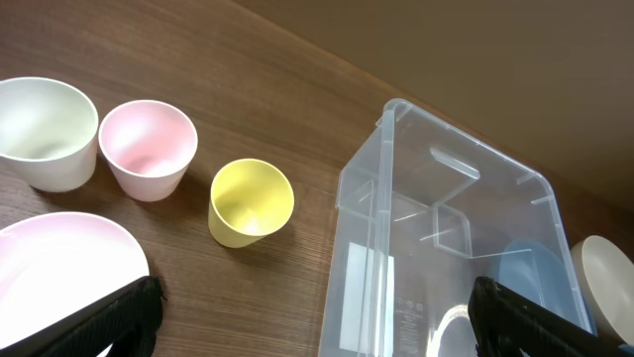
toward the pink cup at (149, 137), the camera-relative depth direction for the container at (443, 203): closer
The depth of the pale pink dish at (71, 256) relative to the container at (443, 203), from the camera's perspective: closer.
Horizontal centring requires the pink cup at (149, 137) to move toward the right.
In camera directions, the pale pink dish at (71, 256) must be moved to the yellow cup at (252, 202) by 13.9 centimetres right, 4.0 centimetres up and 8.5 centimetres forward.
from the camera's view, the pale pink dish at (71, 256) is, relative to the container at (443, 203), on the left.
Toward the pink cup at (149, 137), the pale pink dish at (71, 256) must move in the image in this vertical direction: up.
